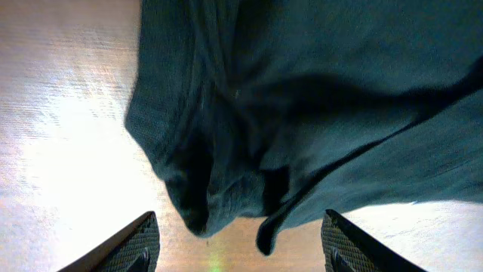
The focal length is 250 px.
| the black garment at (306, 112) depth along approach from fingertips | 20 millimeters |
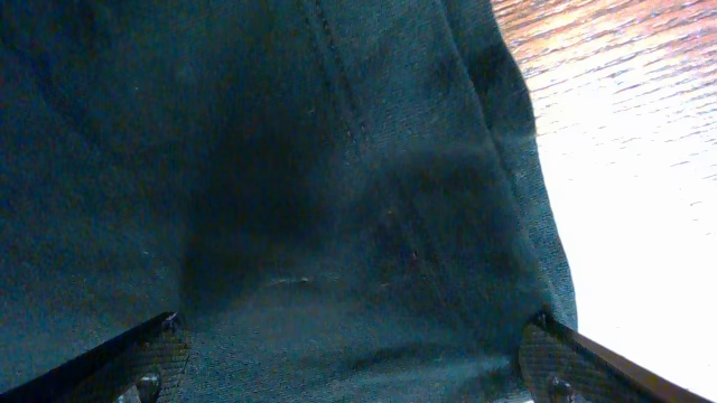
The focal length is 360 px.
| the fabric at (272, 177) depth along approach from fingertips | 10 millimeters |
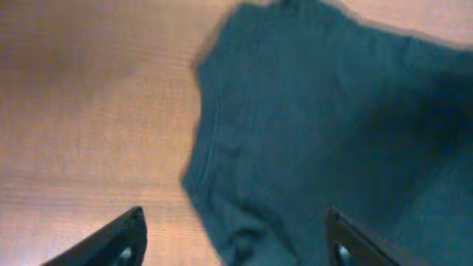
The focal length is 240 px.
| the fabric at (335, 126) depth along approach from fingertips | 207 millimeters |
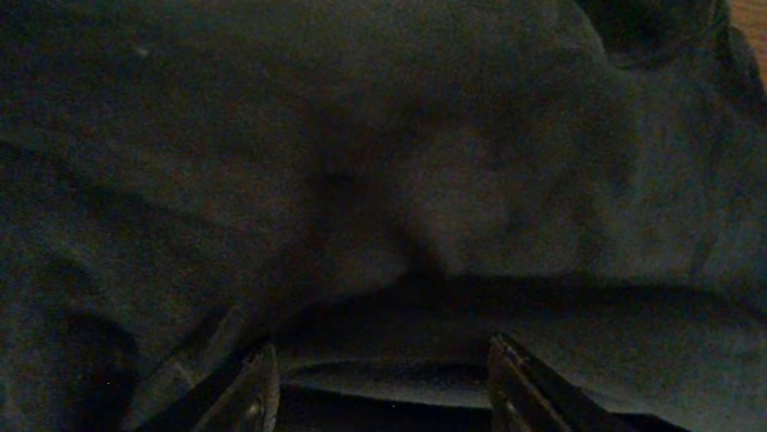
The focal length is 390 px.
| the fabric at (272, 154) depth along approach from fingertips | 16 millimeters |
